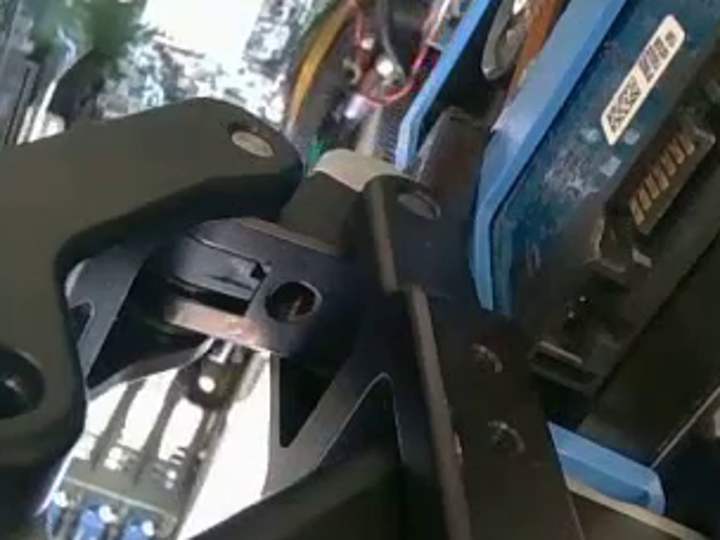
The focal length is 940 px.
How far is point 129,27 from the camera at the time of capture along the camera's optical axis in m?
0.45

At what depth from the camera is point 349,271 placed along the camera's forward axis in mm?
111

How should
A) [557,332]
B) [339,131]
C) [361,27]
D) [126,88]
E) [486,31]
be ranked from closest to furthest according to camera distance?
[557,332]
[486,31]
[361,27]
[339,131]
[126,88]

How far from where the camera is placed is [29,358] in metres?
0.07

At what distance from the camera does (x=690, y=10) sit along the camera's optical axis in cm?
9.9

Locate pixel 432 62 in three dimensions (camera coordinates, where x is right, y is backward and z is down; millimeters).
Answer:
(27, -352, -78)

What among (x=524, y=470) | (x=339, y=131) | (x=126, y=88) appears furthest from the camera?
(x=126, y=88)

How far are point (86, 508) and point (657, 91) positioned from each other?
0.40 meters

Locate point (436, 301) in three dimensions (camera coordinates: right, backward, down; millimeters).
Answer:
(8, -97, 3)

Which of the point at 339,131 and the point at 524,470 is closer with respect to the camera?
the point at 524,470

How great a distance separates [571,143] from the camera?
0.376ft

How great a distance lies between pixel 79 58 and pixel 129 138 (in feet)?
1.26

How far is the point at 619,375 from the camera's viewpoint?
106mm

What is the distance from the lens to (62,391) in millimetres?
73

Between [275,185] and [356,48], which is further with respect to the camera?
[356,48]

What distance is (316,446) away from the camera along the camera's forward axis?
0.10 m

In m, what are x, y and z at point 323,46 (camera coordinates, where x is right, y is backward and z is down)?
(-0.014, -0.383, -0.091)

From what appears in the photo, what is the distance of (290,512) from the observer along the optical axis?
0.08 metres

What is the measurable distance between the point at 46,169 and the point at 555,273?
5.5cm

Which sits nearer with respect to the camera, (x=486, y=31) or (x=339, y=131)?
(x=486, y=31)

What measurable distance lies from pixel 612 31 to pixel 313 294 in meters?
0.05

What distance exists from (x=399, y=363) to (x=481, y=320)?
11mm
